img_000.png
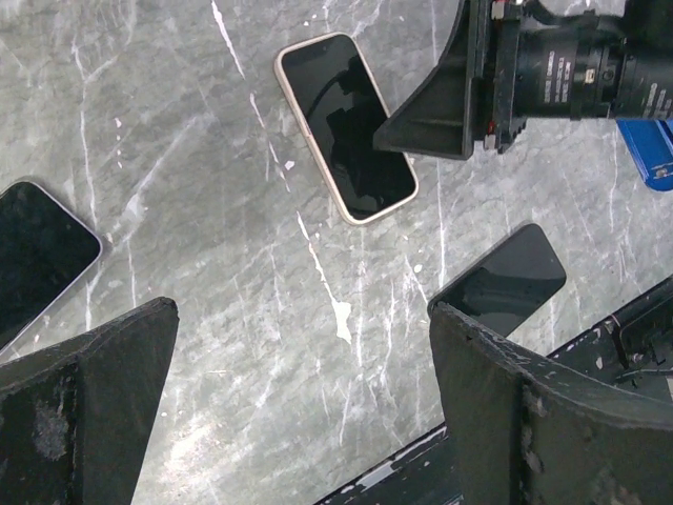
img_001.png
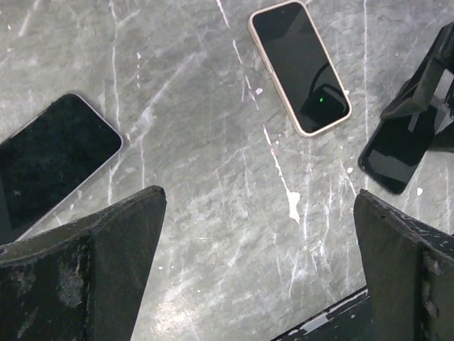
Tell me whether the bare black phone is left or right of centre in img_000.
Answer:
right
